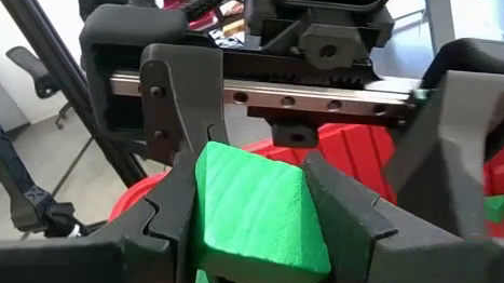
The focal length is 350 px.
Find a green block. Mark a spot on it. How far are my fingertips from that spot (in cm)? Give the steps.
Where the fingertips would meet: at (257, 168), depth ≈ 10.9 cm
Green block: at (496, 203), depth ≈ 41.9 cm
Ahead = object depth - fingertip depth = 41.9 - 10.9 = 31.0 cm
Right of the fingertips ≈ 32.1 cm
Down from the fingertips ≈ 9.7 cm
Straight-line distance = sqrt(ahead^2 + right^2 + down^2) = sqrt(31.0^2 + 32.1^2 + 9.7^2) = 45.7 cm
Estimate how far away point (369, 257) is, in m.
0.058
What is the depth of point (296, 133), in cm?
16.9
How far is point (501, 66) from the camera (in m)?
0.136
